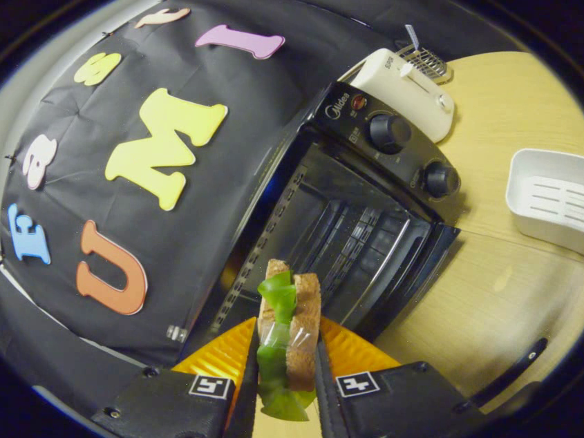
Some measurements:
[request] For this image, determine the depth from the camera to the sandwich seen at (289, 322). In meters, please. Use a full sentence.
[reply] The estimated depth of the sandwich seen at (289, 322) from the camera is 0.108 metres.
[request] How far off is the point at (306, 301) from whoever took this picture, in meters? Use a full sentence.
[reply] In this image, the depth of the point at (306, 301) is roughly 0.116 metres.
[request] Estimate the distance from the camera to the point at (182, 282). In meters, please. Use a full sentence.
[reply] The point at (182, 282) is at a depth of 0.578 metres.
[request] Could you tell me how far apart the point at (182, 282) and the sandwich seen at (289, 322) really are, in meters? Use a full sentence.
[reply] The 3D distance between the point at (182, 282) and the sandwich seen at (289, 322) comes to 0.590 metres.
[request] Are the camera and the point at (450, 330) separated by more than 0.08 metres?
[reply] yes
